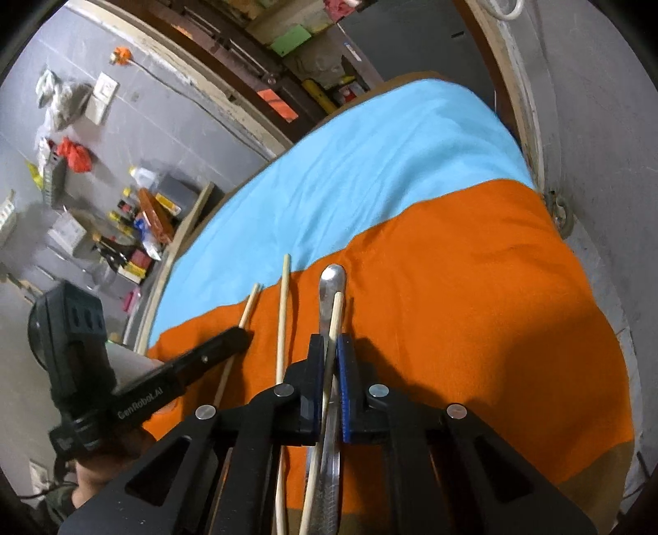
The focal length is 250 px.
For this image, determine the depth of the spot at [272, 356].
From the viewpoint of this photo, the spot at [272, 356] is 157 millimeters away.
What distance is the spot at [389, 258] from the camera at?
The distance between the lens and the spot at [389, 258] is 139 millimeters.
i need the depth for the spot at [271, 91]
From the lens, the spot at [271, 91] is about 1094 millimeters away.
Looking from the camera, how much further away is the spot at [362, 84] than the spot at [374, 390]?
How much farther the spot at [362, 84] is than the spot at [374, 390] from the camera: 1139 millimeters.
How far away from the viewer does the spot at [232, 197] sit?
The spot at [232, 197] sits 301 millimeters from the camera.
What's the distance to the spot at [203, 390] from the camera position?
The distance between the lens and the spot at [203, 390] is 188 millimeters.
